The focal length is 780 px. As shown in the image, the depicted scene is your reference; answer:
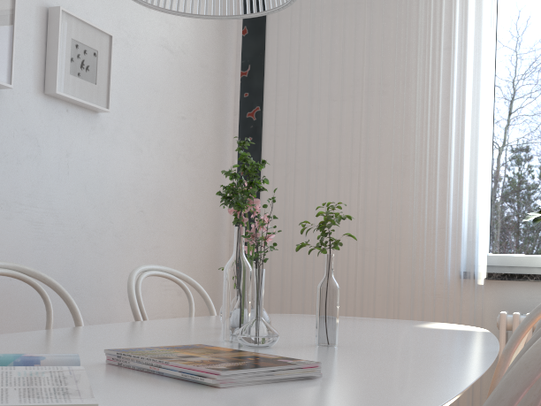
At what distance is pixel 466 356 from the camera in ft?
4.82

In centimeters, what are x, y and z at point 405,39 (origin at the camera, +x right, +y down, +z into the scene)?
(59, -72, 352)

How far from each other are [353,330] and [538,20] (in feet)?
7.33

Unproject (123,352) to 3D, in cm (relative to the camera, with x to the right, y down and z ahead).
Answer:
(-22, 22, 114)

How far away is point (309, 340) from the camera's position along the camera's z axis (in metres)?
1.66

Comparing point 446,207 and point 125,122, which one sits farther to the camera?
point 446,207

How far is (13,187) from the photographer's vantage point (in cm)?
231

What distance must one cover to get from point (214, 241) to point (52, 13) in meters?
1.46

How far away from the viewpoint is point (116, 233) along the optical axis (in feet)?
9.33

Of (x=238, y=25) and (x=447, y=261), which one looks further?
(x=238, y=25)

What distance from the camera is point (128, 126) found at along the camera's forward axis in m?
2.93

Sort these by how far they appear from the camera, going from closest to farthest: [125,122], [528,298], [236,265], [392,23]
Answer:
[236,265]
[125,122]
[528,298]
[392,23]

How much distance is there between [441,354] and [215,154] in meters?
2.29

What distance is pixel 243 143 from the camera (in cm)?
161

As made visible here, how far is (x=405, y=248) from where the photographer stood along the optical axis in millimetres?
3416

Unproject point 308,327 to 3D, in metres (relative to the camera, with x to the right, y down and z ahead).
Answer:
(0.10, 0.32, 2.02)

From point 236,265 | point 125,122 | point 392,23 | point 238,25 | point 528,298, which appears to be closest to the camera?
point 236,265

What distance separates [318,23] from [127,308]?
161 centimetres

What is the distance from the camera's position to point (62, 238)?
8.32ft

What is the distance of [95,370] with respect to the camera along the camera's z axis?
1.09 m

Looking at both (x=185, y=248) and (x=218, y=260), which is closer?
(x=185, y=248)

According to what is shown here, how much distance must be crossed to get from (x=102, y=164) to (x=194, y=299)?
0.93 m

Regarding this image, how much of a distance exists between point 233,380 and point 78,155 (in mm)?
1779
